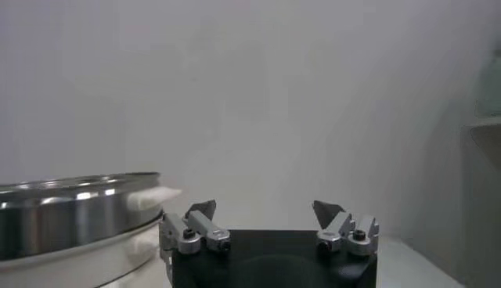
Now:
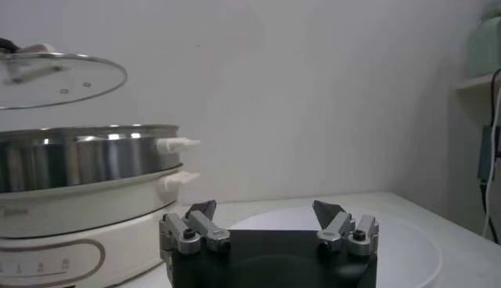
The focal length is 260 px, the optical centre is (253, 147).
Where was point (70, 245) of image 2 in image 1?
out of view
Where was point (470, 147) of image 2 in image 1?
[489, 191]
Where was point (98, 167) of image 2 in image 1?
[62, 231]
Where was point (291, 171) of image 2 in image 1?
[291, 213]
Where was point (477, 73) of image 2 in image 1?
[491, 112]
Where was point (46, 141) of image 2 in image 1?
[4, 205]
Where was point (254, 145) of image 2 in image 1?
[252, 185]
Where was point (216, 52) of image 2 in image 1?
[214, 88]
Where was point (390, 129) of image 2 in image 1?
[398, 170]
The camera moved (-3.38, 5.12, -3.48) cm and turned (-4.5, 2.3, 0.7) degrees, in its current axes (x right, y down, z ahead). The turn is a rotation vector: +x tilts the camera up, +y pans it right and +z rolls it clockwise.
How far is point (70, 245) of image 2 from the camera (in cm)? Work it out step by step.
In image 1: out of view, so can't triangulate
Depth ≈ 31.1 cm
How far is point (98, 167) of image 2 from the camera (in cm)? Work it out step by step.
In image 1: (62, 231)
Lens distortion: small
Without the rotation = (62, 231) rotated by (4.5, -2.3, -0.7) degrees = (51, 214)
Parallax in x = 51 − 98 = -47 px
Pixels from centre = 51 − 253 = -202 px
Depth = (focal length × move right − pixels from centre × move ahead) / parallax = (260 × (-3.38) − (-202) × (-3.48)) / (-47) = (-878.8 − 702.96) / (-47) = -1581.76 / (-47) = 33.7 cm
